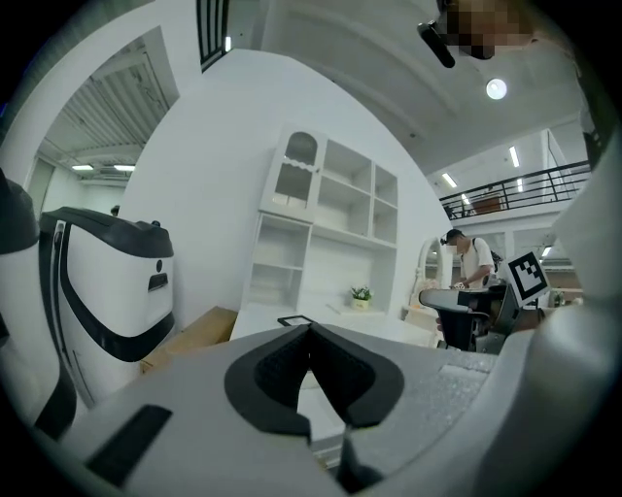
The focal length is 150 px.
- How big is the depth gap between the spot at 298,271 and the spot at 309,353?
- 740 mm.
- How big is the depth gap between the spot at 368,135 and the spot at 184,281?
- 589 mm.
- How big is the depth gap between the spot at 385,182 and the spot at 313,148?
- 344 mm.
- What is the depth value of the spot at 388,263?
- 1067 mm.
